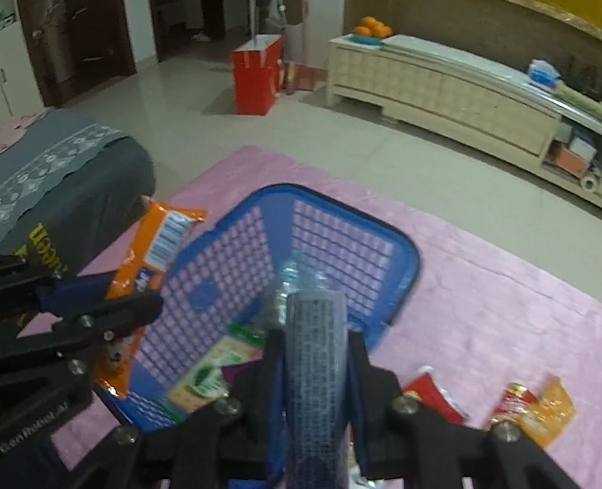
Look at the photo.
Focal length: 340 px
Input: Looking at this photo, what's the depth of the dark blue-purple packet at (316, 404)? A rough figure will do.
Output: 0.09 meters
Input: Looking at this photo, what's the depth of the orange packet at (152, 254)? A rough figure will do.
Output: 0.16 meters
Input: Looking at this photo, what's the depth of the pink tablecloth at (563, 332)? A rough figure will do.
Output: 0.35 meters
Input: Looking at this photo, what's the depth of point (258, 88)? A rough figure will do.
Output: 1.56 meters
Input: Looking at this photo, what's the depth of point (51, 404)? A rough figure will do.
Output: 0.07 meters
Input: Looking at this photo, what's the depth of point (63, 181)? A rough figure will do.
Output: 0.62 meters
